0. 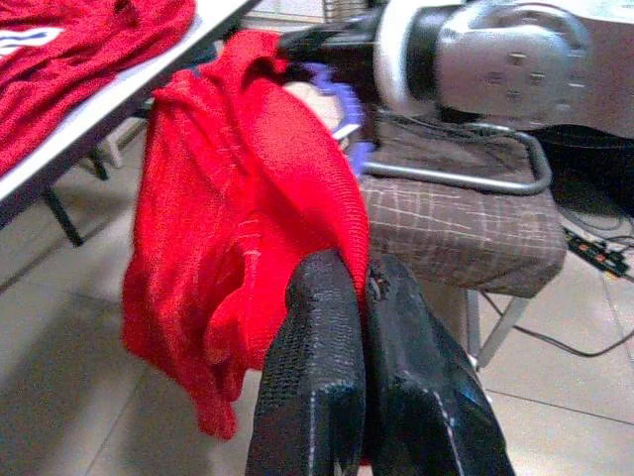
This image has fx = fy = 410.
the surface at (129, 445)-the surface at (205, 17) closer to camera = the surface at (205, 17)
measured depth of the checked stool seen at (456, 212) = 72cm
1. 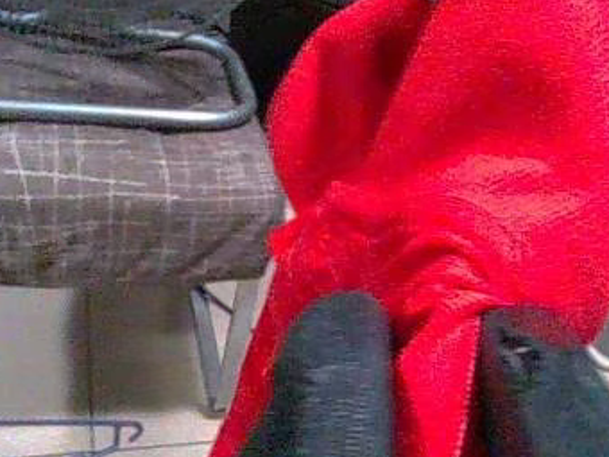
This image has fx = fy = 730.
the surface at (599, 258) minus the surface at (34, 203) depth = -70cm
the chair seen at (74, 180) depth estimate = 82cm
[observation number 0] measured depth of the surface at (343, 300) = 7cm
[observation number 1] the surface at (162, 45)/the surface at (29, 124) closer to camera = the surface at (29, 124)
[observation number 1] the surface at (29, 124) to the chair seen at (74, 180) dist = 10cm
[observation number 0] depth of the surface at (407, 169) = 78cm
